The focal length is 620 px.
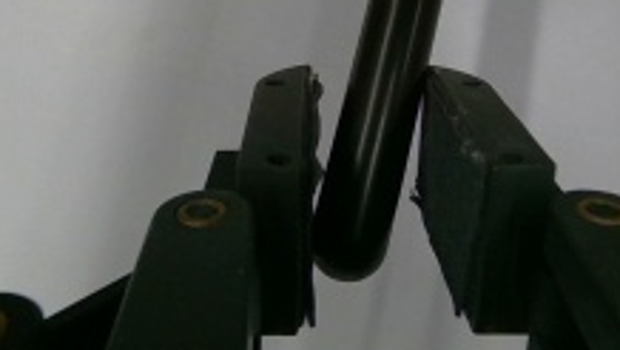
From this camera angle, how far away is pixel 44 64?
0.531 ft

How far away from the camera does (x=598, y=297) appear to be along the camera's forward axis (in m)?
0.059

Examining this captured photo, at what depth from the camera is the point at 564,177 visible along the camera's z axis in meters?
0.140

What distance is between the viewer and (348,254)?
0.302 feet

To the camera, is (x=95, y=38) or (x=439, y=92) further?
(x=95, y=38)

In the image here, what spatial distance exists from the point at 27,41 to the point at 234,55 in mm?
58

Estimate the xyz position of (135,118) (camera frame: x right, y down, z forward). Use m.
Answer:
(-0.044, -0.015, 0.156)

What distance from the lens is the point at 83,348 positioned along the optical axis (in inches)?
2.66

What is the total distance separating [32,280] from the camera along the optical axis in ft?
0.492

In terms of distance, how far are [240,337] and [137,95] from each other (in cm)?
11.3

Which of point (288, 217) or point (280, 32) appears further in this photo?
point (280, 32)

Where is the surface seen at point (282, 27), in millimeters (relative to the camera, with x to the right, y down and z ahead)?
(-7, -38, 156)

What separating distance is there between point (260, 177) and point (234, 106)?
7.9 cm

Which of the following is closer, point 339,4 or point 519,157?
point 519,157

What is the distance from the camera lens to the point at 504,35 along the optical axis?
0.489 feet

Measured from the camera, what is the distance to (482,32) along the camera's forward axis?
150 millimetres

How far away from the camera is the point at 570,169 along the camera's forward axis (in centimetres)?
14.1

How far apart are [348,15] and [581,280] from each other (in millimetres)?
108

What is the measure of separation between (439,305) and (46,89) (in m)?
0.112

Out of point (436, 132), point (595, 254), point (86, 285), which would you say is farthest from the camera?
point (86, 285)

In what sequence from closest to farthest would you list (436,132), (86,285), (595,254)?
(595,254)
(436,132)
(86,285)

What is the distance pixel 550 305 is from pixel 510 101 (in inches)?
3.25

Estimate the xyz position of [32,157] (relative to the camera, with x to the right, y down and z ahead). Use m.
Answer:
(-0.070, -0.005, 0.157)
